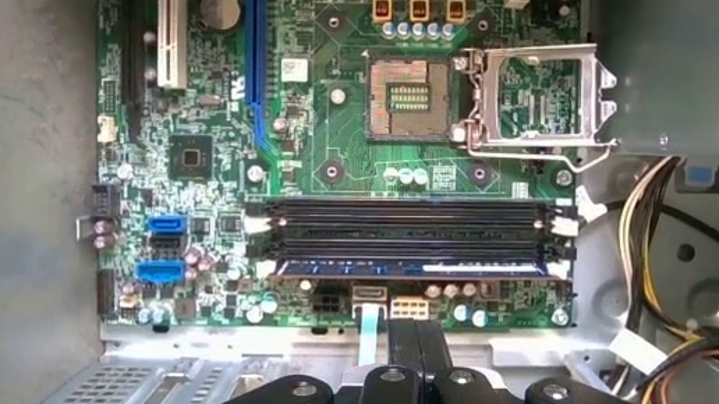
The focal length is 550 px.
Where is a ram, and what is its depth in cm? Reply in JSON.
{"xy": [410, 265], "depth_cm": 27.2}
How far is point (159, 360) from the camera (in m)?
0.289
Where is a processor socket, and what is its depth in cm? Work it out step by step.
Location: (410, 95)
Edges: (408, 57), (408, 140)
Size in pixels = 140 − 57 = 83 px
Real size ≈ 4.2 cm
Distance = focal length × real size / size in pixels = 550 × 4.2 / 83 = 27.8 cm
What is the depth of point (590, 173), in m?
0.293
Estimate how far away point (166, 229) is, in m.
0.276
